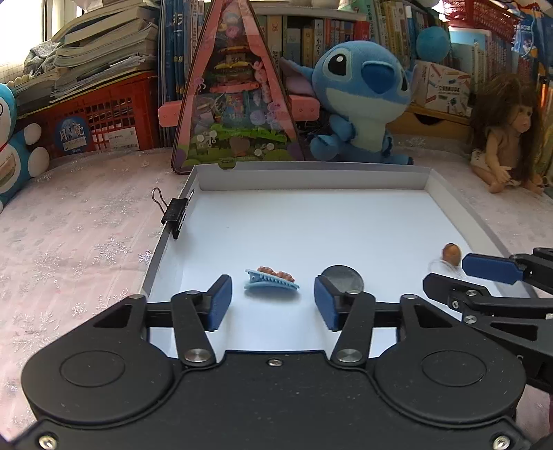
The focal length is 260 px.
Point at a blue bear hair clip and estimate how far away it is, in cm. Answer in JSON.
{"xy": [263, 277], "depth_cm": 17.9}
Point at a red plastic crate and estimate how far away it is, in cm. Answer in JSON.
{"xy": [81, 124], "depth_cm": 35.7}
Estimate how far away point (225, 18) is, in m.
0.229
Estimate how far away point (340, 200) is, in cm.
28.2
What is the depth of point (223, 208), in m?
0.265
